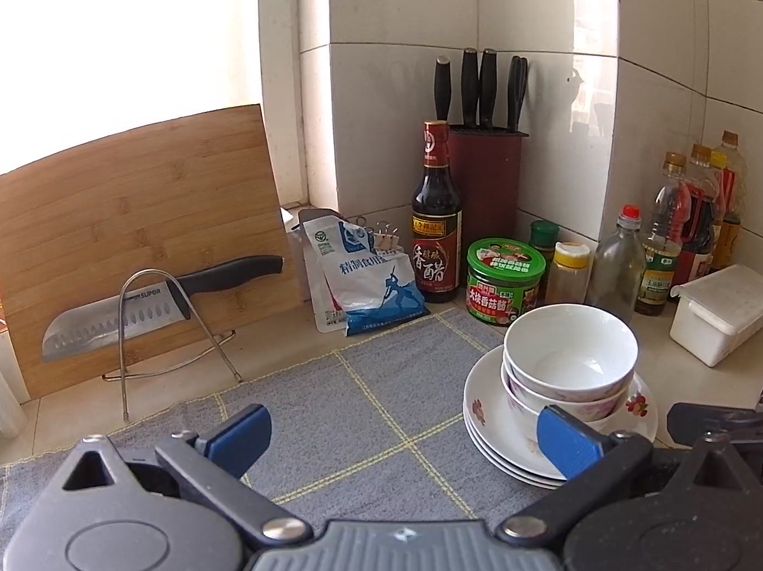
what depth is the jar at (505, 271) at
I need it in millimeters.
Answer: 485 mm
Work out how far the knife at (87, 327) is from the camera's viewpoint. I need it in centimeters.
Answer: 33.2 cm
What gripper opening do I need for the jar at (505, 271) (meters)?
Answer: 0.092 m
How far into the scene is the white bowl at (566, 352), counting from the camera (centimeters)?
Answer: 34.2 cm
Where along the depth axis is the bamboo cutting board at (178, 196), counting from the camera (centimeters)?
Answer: 38.1 cm
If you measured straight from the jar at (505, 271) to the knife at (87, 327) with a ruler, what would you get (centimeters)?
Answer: 48.2 cm
